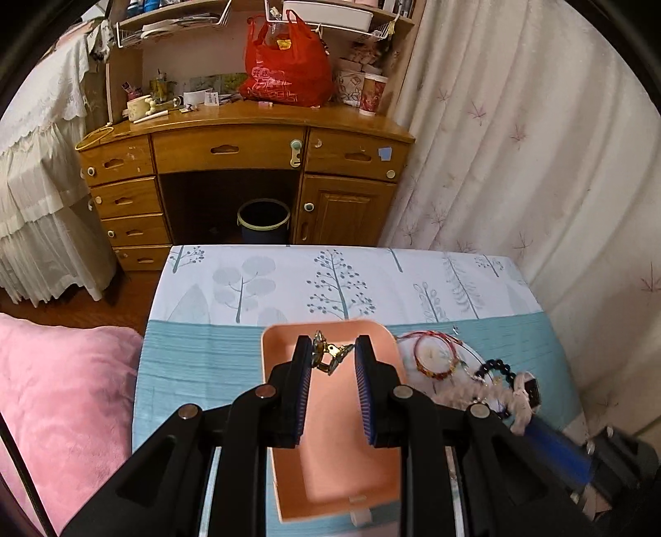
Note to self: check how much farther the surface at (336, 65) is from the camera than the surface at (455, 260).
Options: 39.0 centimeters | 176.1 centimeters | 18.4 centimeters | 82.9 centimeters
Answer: 39.0 centimeters
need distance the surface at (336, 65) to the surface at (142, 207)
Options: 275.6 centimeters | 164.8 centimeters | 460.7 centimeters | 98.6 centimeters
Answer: 98.6 centimeters
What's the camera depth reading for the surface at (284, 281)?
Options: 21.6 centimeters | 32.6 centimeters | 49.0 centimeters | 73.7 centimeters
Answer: 32.6 centimeters
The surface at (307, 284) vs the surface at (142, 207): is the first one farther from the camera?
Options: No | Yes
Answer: No
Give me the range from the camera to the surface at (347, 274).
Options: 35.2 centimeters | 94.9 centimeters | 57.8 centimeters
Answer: 35.2 centimeters
